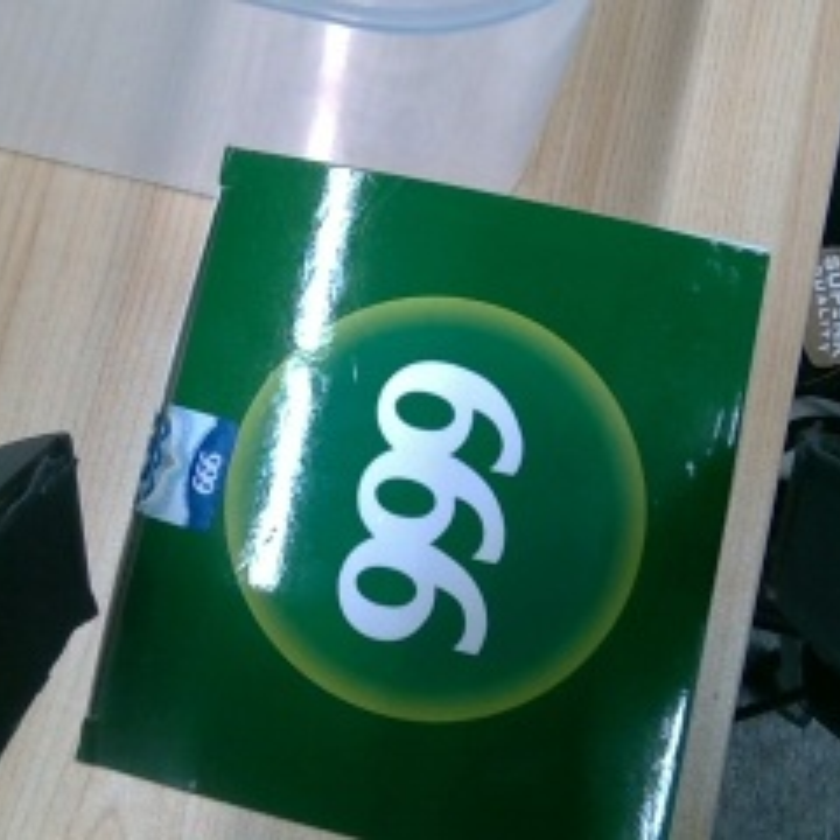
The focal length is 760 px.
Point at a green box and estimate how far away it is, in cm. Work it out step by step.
Location: (397, 663)
Endpoints: (149, 460), (712, 572)
Apparent span = √((712 − 149)² + (572 − 460)²) = 574 px
Actual span ≈ 7.4 cm
Distance from the camera = focal length × actual span ÷ apparent span = 760 × 7.4 ÷ 574 = 9.8 cm
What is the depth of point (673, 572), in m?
0.10
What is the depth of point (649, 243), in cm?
10.1
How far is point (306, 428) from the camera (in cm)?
9.9
